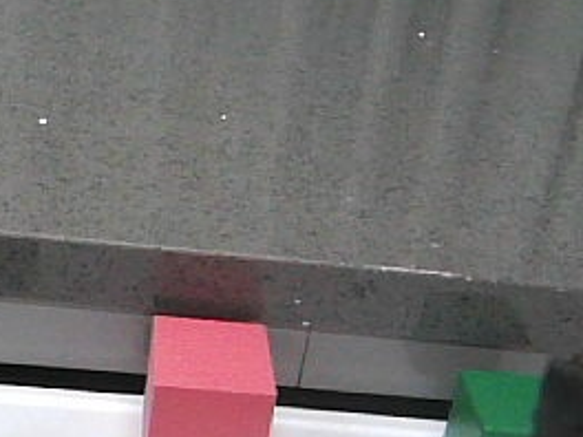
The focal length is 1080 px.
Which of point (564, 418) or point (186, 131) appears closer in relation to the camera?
point (564, 418)

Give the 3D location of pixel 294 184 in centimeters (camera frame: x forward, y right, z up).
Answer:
(64.9, 0.2, 2.0)

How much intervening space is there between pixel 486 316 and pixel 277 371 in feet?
0.381

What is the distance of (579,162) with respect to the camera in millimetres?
751

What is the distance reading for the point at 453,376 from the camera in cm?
61.4

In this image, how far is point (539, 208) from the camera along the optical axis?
2.203 ft

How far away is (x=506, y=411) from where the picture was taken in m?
0.561

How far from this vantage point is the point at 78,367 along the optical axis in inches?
23.39

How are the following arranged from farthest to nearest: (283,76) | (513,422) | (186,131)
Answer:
(283,76) > (186,131) > (513,422)

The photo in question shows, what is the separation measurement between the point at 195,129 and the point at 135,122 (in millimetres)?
39

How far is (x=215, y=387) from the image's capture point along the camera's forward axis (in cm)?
51.6

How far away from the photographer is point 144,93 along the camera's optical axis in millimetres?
742

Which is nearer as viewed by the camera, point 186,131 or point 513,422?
point 513,422

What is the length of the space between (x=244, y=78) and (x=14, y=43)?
0.176 meters

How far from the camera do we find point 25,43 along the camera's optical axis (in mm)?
798

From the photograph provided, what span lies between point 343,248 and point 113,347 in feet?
0.446

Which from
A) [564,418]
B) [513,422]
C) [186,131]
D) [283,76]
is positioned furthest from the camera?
[283,76]

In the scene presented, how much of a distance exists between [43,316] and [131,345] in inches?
2.00

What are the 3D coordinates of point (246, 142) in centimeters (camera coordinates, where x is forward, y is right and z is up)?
(69.6, -2.9, 4.9)

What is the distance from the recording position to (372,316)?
0.589 meters

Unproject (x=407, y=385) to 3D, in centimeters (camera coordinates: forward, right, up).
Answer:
(61.5, 6.3, -9.1)

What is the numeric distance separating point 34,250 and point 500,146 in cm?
34.7
